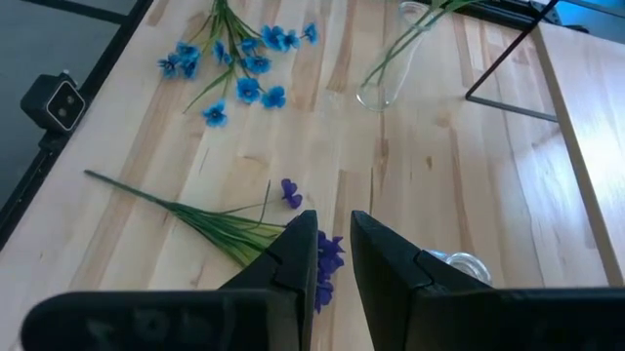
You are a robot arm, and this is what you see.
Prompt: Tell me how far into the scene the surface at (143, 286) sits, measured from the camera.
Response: 306 mm or so.

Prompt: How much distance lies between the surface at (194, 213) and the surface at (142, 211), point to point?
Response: Close to 57 mm.

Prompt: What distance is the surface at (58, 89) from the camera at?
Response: It's roughly 328 mm from the lens.

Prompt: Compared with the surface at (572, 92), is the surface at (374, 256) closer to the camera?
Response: Yes.

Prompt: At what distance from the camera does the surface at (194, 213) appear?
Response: That's 338 mm.

